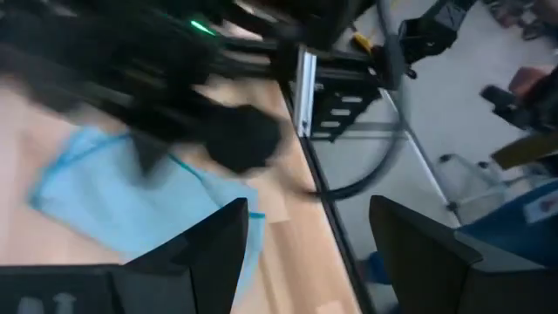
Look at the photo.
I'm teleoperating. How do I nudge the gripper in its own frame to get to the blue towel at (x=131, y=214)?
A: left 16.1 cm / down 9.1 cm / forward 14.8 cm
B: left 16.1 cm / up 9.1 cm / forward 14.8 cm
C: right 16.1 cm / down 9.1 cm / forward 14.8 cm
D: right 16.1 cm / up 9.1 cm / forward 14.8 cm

A

